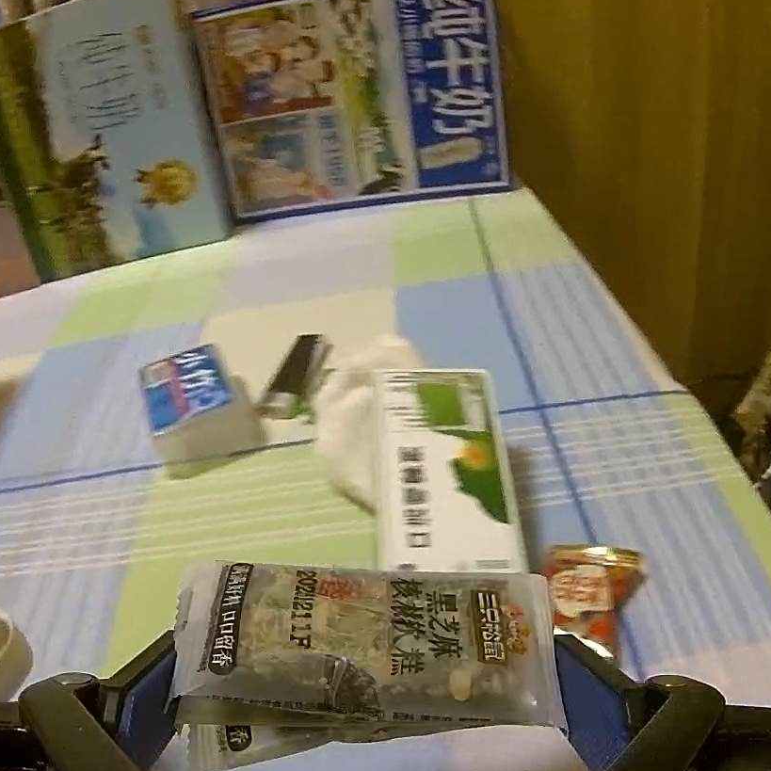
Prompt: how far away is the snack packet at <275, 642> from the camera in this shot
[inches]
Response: The camera is 4.9 in from the snack packet at <275, 642>.

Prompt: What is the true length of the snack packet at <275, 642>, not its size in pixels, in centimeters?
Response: around 7.0 cm

